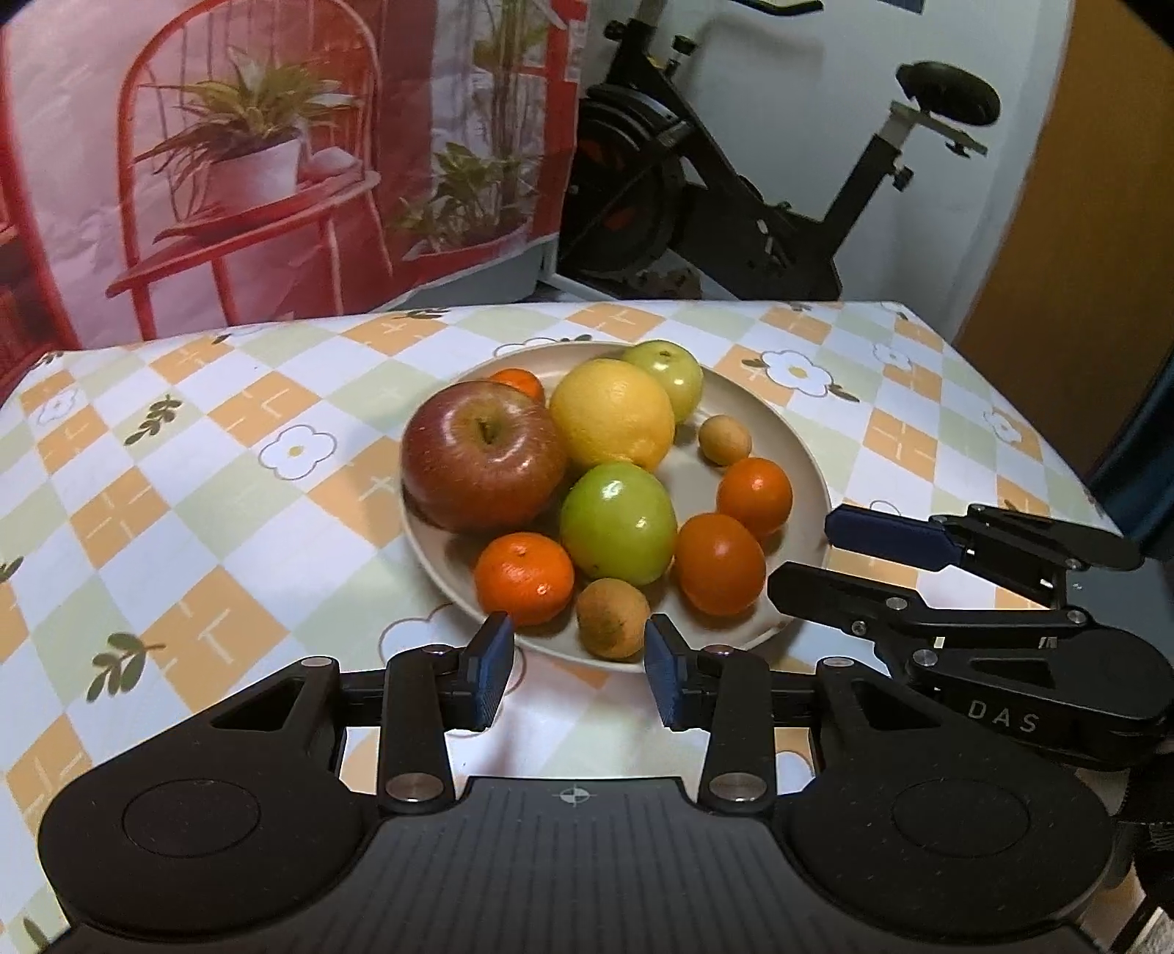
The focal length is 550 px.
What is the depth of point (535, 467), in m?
0.205
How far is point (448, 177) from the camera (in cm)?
85.1
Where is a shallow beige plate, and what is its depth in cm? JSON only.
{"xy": [446, 555], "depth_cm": 21.6}
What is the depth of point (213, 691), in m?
0.173
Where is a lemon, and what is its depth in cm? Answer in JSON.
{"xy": [609, 409], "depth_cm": 22.4}
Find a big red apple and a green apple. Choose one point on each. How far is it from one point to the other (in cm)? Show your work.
Big red apple: pixel (483, 455), depth ~ 19.8 cm
Green apple: pixel (617, 521), depth ~ 19.8 cm
Difference in the image plane ~ 5.4 cm
Depth difference = 19.8 - 19.8 = 0.0 cm
Total distance = sqrt(difference in the image plane**2 + depth difference**2) = sqrt(5.4**2 + 0.0**2) = 5.4 cm
